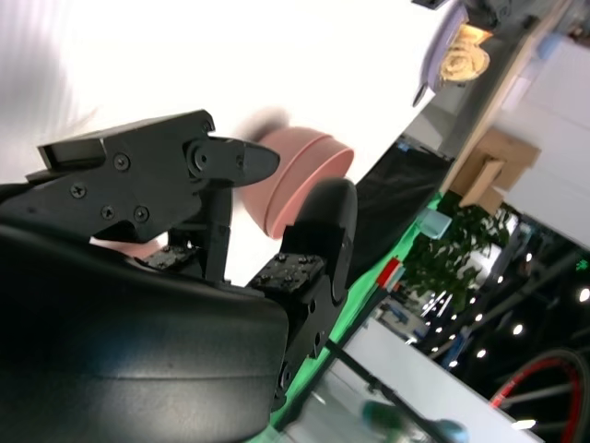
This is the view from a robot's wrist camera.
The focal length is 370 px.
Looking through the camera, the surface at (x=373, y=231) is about 107.6 cm away.
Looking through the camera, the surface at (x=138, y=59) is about 21.0 cm away.
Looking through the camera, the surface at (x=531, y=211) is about 221.2 cm away.
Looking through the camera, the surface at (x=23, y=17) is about 15.3 cm away.
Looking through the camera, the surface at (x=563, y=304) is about 456.4 cm away.
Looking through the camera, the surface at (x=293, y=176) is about 33.5 cm away.
